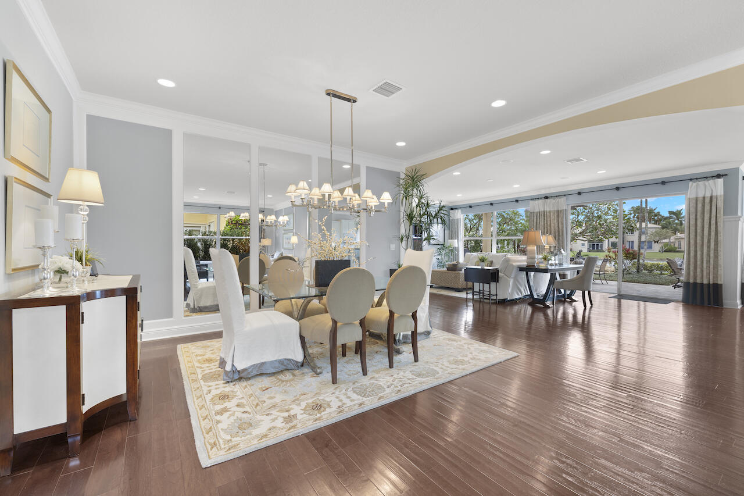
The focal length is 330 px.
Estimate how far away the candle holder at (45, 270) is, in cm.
187.2
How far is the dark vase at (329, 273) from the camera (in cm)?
323.2
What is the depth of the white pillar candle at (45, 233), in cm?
185.3
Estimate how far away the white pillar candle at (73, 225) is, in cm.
212.7
